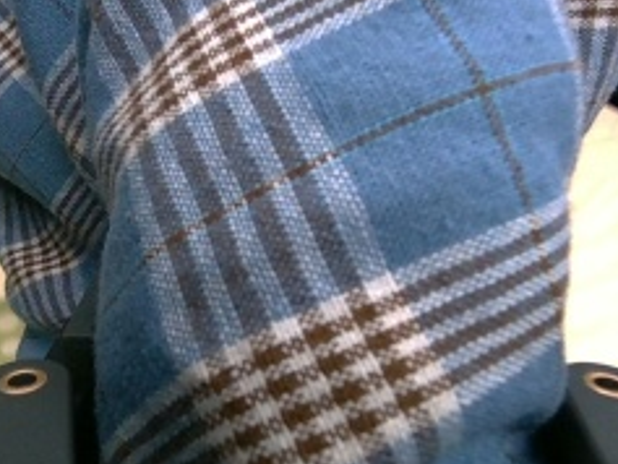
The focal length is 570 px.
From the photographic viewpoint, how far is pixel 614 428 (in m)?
0.069

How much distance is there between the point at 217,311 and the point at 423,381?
0.021 metres

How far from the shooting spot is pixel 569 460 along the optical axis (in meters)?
0.069

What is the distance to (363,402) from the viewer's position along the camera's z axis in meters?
0.054

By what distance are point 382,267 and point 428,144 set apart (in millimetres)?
13

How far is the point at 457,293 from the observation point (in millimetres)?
57

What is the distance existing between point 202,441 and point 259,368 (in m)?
0.010

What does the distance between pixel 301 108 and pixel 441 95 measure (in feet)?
0.045

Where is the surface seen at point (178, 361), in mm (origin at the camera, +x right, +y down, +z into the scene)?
(-14, 13, 58)

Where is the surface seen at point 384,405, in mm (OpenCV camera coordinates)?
(7, 16, 55)

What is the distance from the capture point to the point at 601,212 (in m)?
0.497

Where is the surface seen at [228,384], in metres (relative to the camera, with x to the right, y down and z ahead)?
(-0.008, 0.015, 0.056)

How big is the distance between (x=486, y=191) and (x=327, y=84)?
0.019 metres

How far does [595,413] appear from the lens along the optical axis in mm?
72

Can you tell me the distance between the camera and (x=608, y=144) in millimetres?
615

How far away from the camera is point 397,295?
5.6 centimetres

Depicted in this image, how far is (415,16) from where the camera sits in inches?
2.28

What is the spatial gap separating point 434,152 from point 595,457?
38 mm
